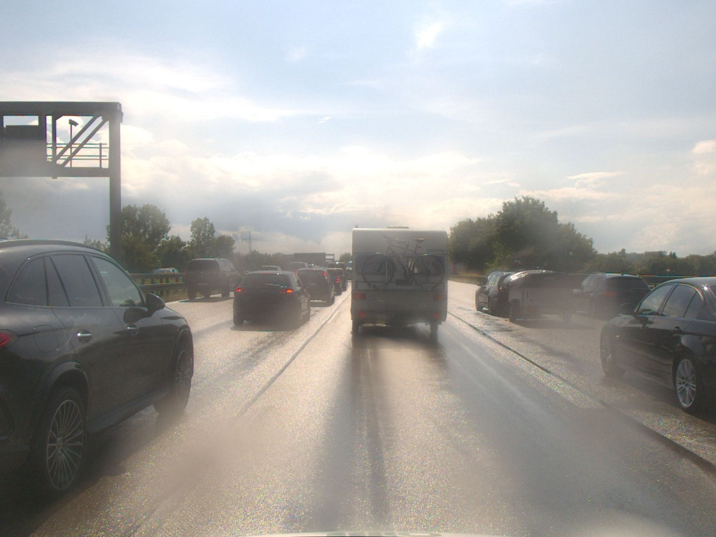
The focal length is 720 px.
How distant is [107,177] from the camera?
29832 millimetres

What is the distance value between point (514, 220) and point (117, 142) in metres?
55.2

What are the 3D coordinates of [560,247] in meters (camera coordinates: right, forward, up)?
(21.26, 76.11, 2.13)

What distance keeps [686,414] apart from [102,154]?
2671cm

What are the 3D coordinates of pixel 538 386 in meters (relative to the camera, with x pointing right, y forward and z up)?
(2.40, 9.69, -1.50)

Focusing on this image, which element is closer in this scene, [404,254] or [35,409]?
[35,409]

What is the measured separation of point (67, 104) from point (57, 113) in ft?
1.93

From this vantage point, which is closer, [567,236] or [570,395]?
[570,395]

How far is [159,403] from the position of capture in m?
6.86

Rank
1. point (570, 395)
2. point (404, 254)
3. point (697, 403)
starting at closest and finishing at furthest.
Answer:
point (697, 403) < point (570, 395) < point (404, 254)

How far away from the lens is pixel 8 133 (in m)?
30.9

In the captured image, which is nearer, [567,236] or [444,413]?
[444,413]

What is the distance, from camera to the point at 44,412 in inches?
166

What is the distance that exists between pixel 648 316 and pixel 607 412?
6.39 ft

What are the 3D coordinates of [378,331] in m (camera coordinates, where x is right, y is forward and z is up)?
(0.46, 15.83, -1.32)

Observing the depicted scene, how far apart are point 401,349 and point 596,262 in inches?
2433

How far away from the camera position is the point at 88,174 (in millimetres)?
29701

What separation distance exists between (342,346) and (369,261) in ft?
8.31

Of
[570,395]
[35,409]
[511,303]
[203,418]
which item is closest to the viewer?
[35,409]

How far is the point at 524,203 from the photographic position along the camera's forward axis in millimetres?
79858

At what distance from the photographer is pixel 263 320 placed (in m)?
18.2

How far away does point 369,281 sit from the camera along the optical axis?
52.0 feet

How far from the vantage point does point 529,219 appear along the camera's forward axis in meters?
76.2
